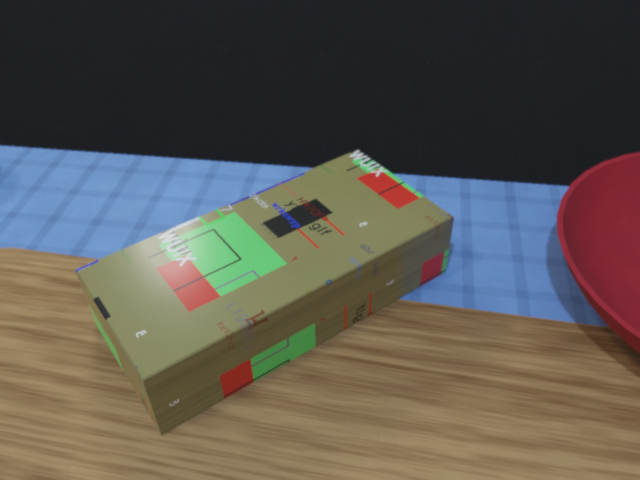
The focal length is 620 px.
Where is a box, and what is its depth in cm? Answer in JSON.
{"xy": [261, 282], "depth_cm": 30.5}
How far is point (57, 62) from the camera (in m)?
0.63
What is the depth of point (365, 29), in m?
0.56
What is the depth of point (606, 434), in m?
0.29
